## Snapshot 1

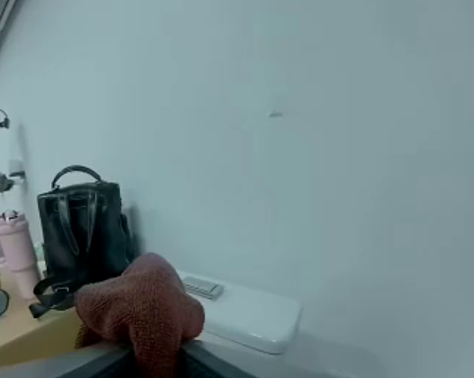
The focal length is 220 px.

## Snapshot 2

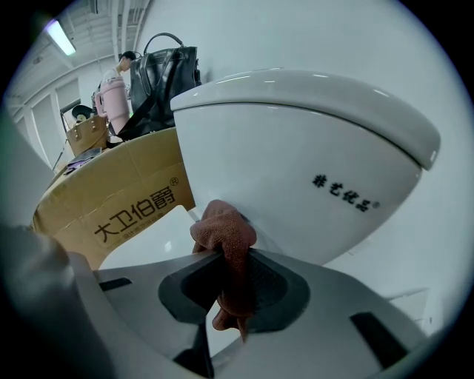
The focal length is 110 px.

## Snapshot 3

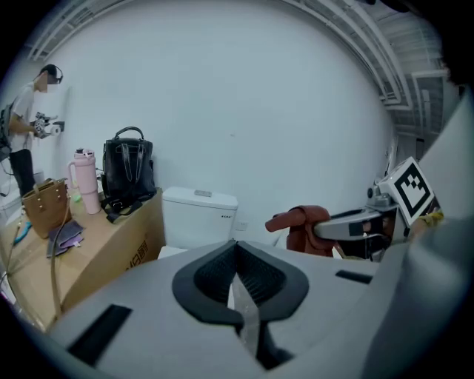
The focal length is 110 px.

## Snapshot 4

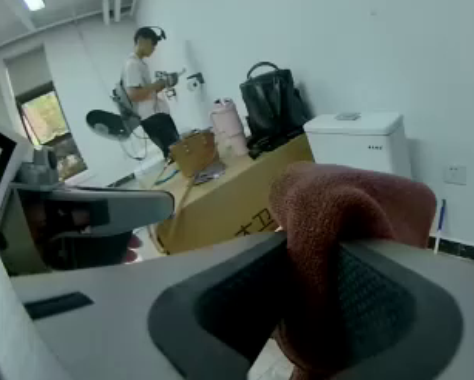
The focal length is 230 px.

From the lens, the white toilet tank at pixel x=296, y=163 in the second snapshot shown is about 7.2 centimeters away.
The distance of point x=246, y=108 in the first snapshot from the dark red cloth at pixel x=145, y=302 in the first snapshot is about 46.6 centimeters.
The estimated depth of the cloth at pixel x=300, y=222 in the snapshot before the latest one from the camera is 16.0 centimeters.
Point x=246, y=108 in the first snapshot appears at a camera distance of 48.8 centimeters.
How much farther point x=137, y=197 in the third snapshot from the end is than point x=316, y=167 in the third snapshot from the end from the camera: 24.0 centimeters.
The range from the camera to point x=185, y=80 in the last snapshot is 230.6 centimeters.
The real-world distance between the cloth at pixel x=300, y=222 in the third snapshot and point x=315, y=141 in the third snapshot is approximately 82.0 centimeters.
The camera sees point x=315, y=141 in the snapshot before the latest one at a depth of 68.8 centimeters.
